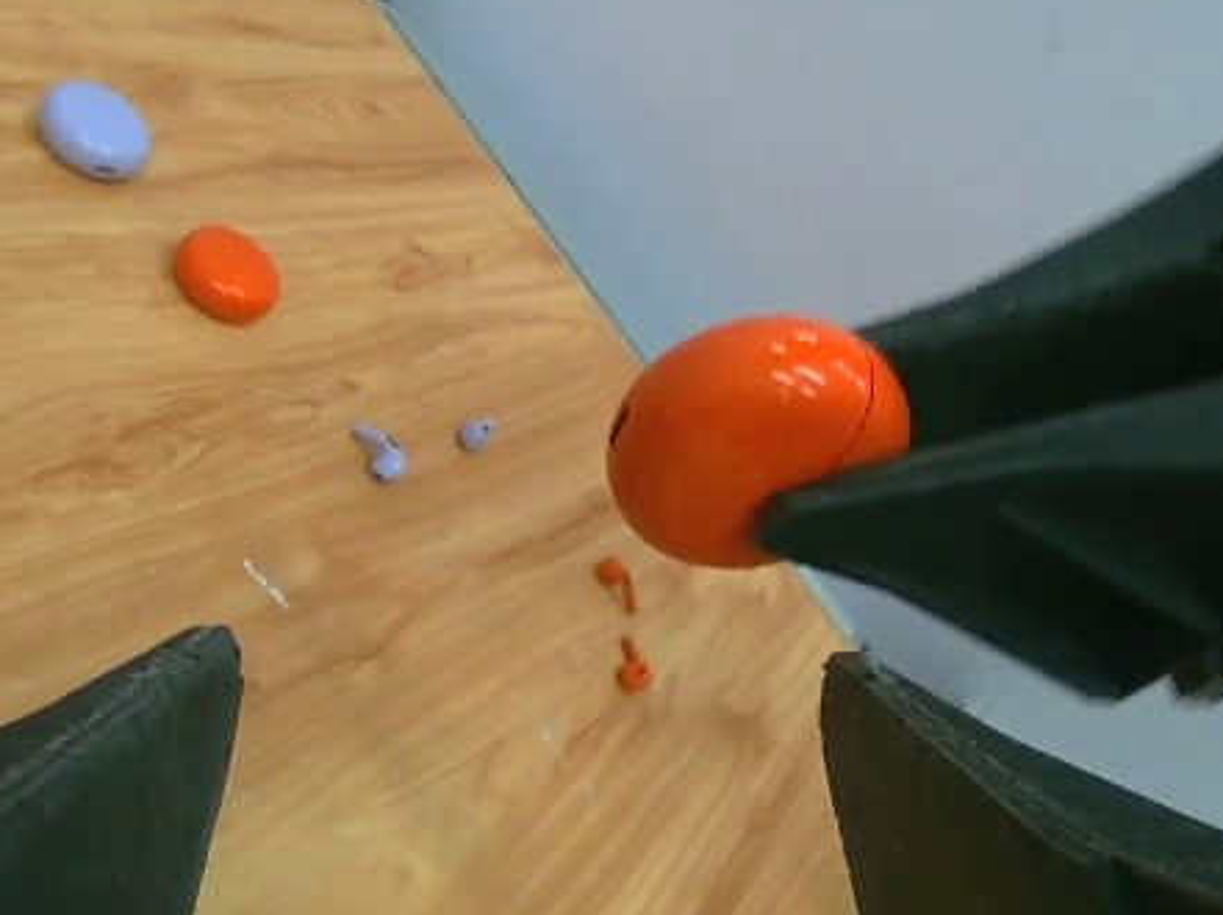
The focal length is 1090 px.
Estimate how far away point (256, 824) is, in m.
0.375
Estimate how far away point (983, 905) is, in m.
0.093
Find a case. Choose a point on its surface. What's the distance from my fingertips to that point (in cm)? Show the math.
Where the fingertips would meet: pixel (522, 663), depth ≈ 14.9 cm
Case: pixel (747, 442), depth ≈ 16.3 cm
Ahead = object depth - fingertip depth = 16.3 - 14.9 = 1.4 cm
Right of the fingertips ≈ 3.4 cm
Down from the fingertips ≈ -3.1 cm
Distance = √(ahead² + right² + down²) = √(1.4² + 3.4² + (-3.1)²) = 4.8 cm
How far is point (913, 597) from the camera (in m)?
0.185
